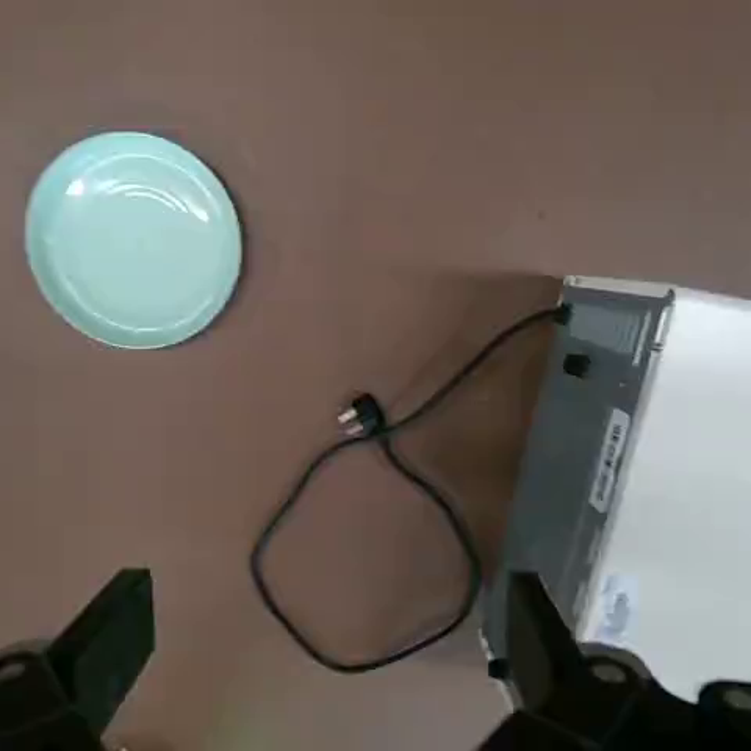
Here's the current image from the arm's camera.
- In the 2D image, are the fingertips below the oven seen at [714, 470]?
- Yes.
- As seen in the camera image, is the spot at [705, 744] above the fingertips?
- No.
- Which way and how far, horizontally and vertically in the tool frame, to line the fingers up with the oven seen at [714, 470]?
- In the tool frame, pointing the fingers straight at the oven seen at [714, 470] calls for a shift of 229 mm to the right and 34 mm down.
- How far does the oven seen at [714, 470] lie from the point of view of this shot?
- The camera is 389 mm from the oven seen at [714, 470].
